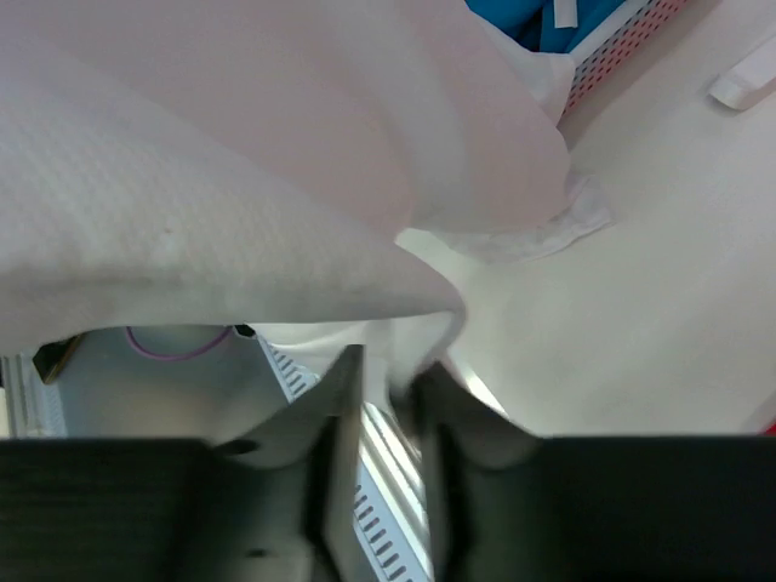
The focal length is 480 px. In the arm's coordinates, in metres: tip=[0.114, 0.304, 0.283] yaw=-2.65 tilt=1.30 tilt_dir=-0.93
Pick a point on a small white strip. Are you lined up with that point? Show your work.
Small white strip: pixel (747, 84)
Spot straight below the gripper: (387, 358)
Offset right in the image ~ 0.184 m
Offset up in the image ~ 0.250 m
Image right, in the arm's axes = (cos(yaw), sin(yaw)) = (cos(-2.65), sin(-2.65)) = (-0.882, -0.472)
Image up, in the arm's axes = (-sin(yaw), cos(yaw)) = (0.472, -0.882)
Move = offset right * image right + offset up * image up = 0.184 * (-0.882, -0.472) + 0.250 * (0.472, -0.882) = (-0.044, -0.307) m
New position = tip + move = (0.114, 0.304) + (-0.044, -0.307) = (0.070, -0.003) m
Length of the move = sqrt((-0.044)**2 + (-0.307)**2) = 0.310 m
Lined up (within 0.02 m)? 0.310 >= 0.02, so no
